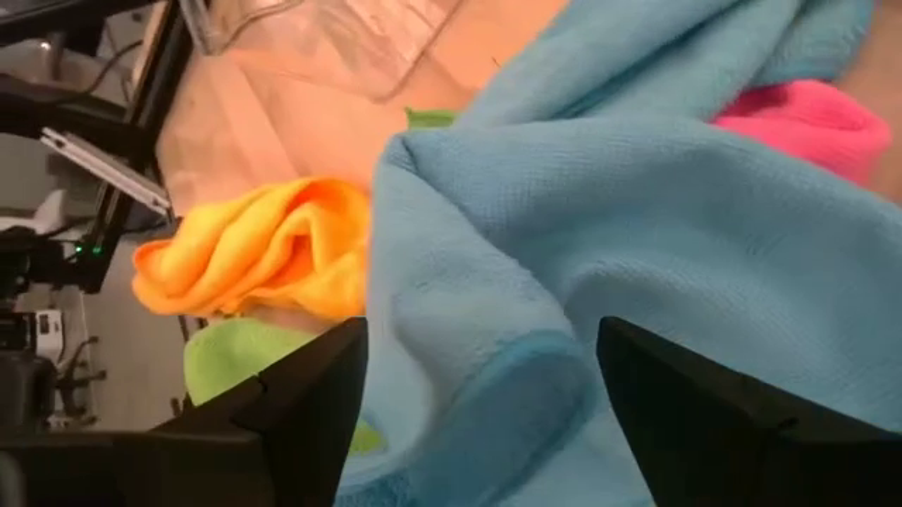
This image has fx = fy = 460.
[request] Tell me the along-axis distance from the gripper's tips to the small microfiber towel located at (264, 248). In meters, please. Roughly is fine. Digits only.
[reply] 0.21
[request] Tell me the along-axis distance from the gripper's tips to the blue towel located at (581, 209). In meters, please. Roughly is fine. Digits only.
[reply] 0.03
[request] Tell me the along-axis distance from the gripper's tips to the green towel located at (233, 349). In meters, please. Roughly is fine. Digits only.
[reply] 0.15
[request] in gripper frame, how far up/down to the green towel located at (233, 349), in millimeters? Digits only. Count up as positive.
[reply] -96
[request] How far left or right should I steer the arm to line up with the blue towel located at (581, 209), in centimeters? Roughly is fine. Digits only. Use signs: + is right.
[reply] 3
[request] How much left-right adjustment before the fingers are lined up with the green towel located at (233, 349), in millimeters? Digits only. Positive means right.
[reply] -142
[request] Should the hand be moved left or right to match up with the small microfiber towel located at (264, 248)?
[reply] left
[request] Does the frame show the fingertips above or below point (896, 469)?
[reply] above
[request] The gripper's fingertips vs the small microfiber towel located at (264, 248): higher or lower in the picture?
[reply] lower
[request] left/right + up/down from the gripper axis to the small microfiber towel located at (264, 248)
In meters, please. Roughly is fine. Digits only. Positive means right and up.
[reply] -0.14, -0.05
